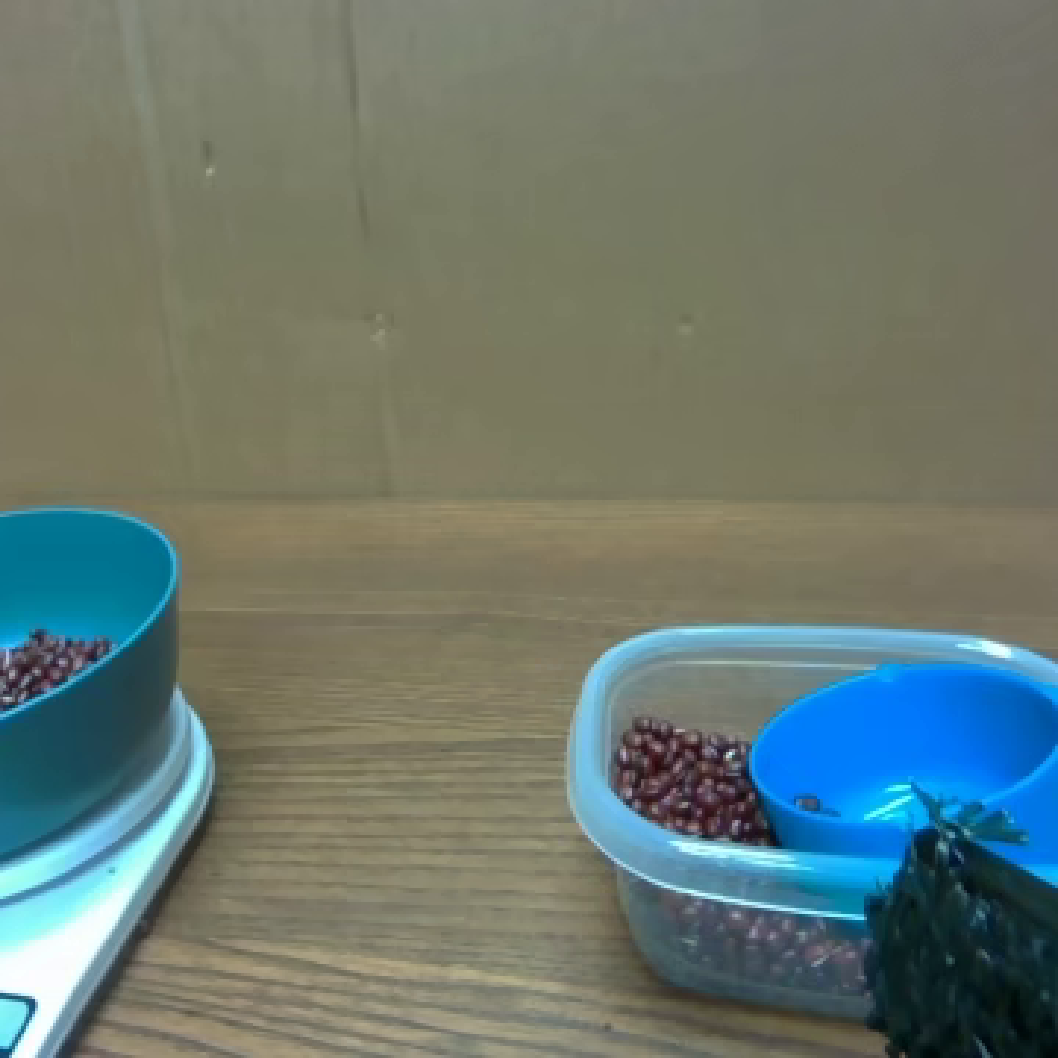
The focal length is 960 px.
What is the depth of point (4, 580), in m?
0.41
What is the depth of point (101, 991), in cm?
30.7
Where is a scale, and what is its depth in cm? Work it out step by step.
Position in the image: (66, 897)
Endpoints: (21, 850), (140, 930)
Size in pixels = √((140 - 21)² + (930 - 850)²) = 143 px
Actual size ≈ 4.7 cm
Distance = focal length × actual size / size in pixels = 960 × 4.7 / 143 = 31.6 cm
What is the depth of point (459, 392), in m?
0.62
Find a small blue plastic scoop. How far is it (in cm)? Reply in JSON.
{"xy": [959, 733], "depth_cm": 30.0}
